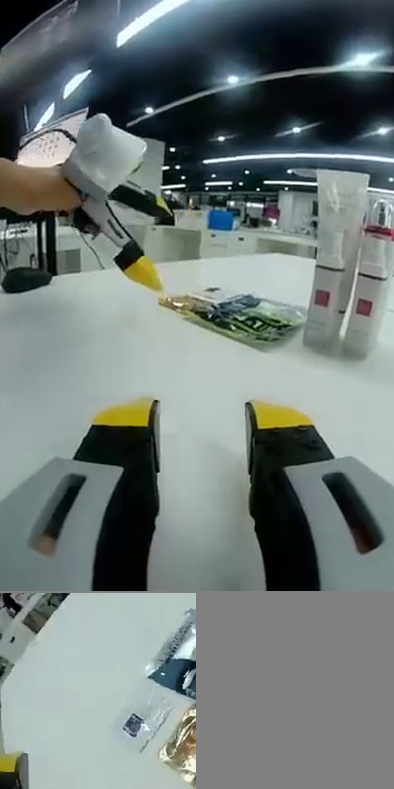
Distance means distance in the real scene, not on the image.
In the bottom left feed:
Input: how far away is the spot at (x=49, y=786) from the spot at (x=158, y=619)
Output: About 293 millimetres.
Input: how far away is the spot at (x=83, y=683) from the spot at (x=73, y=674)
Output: About 51 millimetres.
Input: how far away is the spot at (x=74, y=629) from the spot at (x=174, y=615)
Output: About 318 millimetres.
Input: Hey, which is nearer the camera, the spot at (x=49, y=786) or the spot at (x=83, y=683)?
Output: The spot at (x=49, y=786).
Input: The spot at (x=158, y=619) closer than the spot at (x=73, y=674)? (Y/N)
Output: Y.
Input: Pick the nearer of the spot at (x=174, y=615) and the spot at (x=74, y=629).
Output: The spot at (x=174, y=615).
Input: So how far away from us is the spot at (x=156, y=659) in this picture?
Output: About 255 millimetres.
